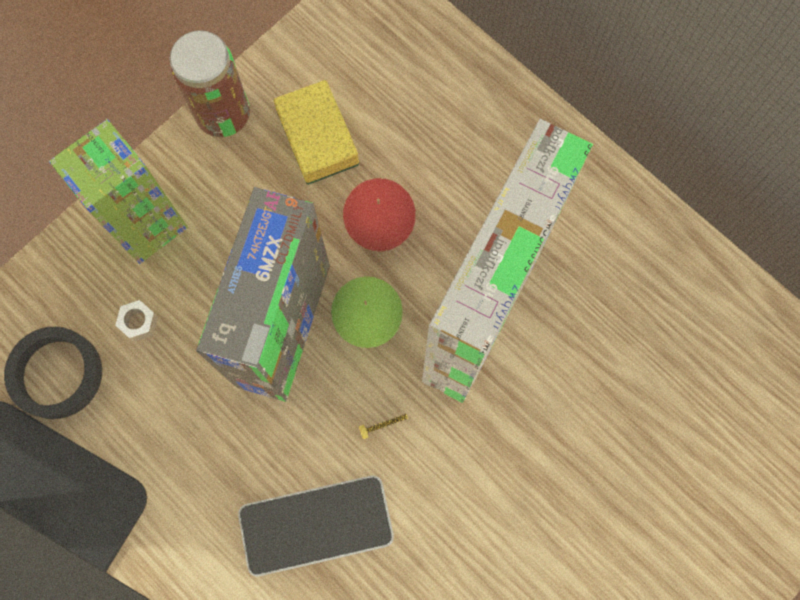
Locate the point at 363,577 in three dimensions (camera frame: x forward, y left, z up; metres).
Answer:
(0.983, 0.039, -0.298)

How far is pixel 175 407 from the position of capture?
103.0cm

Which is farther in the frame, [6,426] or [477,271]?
[6,426]

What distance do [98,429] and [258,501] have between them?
19.9cm

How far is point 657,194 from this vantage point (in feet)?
3.582

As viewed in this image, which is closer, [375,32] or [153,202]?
[153,202]

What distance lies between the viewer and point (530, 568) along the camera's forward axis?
985 millimetres

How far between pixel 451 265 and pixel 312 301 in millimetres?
171

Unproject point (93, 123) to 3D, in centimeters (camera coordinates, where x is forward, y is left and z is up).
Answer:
(189.5, 63.4, 36.5)

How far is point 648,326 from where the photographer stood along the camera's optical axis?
3.449 ft

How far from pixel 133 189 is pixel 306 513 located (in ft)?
1.271

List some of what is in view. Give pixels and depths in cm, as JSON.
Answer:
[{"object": "nut", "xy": [128, 313], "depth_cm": 104.3}]

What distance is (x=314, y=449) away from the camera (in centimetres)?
101.7

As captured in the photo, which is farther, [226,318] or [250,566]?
[250,566]

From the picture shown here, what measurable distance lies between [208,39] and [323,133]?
16.9 centimetres

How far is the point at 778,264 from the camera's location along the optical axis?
123.0cm

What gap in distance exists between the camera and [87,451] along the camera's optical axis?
3.309ft

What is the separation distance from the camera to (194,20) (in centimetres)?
195.4
